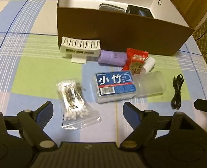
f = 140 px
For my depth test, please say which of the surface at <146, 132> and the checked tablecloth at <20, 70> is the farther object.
Looking at the surface at <146, 132> and the checked tablecloth at <20, 70>, the one further back is the checked tablecloth at <20, 70>.
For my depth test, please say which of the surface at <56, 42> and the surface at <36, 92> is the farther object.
Looking at the surface at <56, 42> and the surface at <36, 92>, the one further back is the surface at <56, 42>.
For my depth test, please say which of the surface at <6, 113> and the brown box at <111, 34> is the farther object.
Looking at the surface at <6, 113> and the brown box at <111, 34>, the one further back is the brown box at <111, 34>.
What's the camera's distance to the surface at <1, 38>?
The distance between the lens and the surface at <1, 38> is 29.1cm.
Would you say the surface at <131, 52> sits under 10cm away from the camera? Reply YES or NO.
NO
